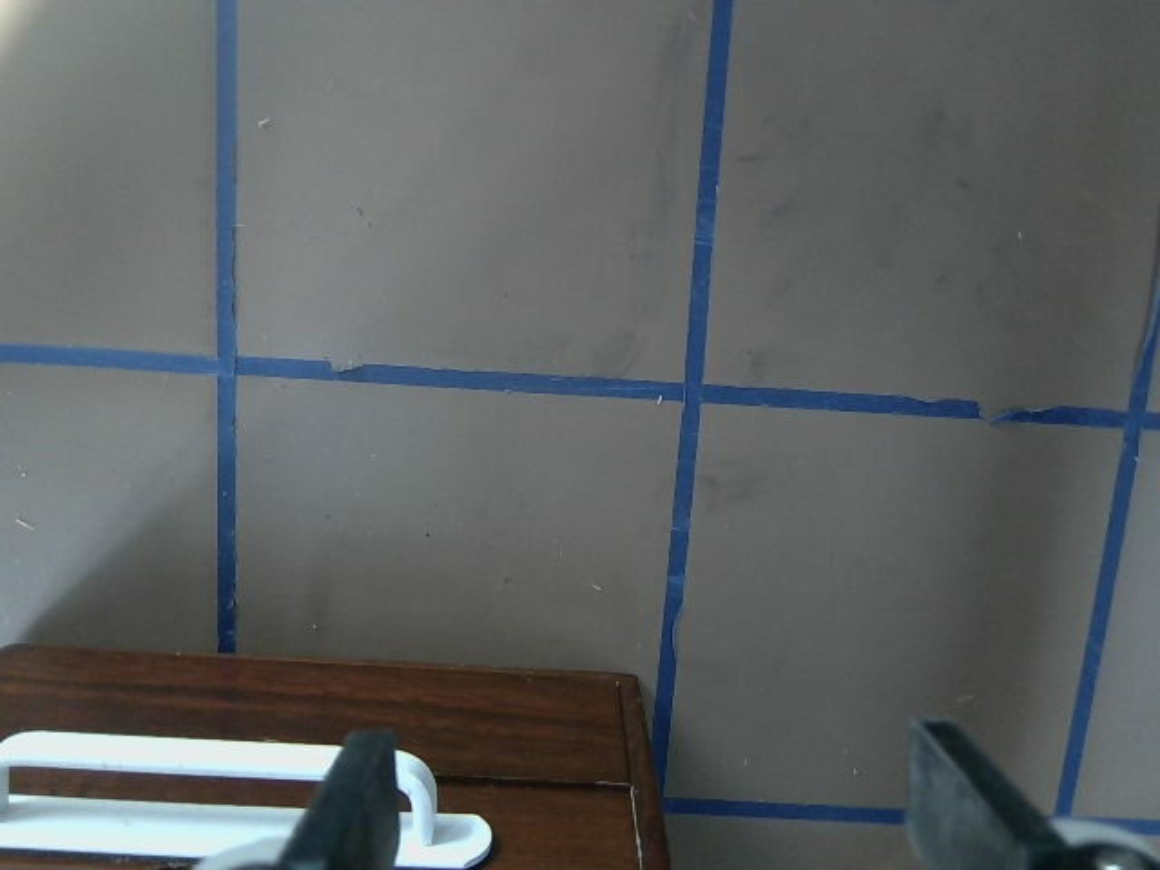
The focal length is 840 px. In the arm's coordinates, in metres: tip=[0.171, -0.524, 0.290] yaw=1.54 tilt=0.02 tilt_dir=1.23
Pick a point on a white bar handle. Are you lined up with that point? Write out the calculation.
White bar handle: pixel (62, 751)
Going straight down, the gripper lands at: (602, 488)
Gap right in the picture ≈ -0.198 m
Gap up in the picture ≈ -0.064 m
Picture right, in the arm's axes = (cos(yaw), sin(yaw)) = (cos(1.54), sin(1.54)) = (0.031, 1.000)
Picture up, in the arm's axes = (-sin(yaw), cos(yaw)) = (-1.000, 0.031)
Move = gap right · picture right + gap up · picture up = -0.198 · (0.031, 1.000) + (-0.064) · (-1.000, 0.031) = (0.058, -0.200) m
New position = tip + move = (0.171, -0.524) + (0.058, -0.200) = (0.229, -0.724) m
Distance to move = √(0.058² + (-0.200)²) = 0.208 m
Lined up (within 0.02 m)? 0.208 ≥ 0.02, so no
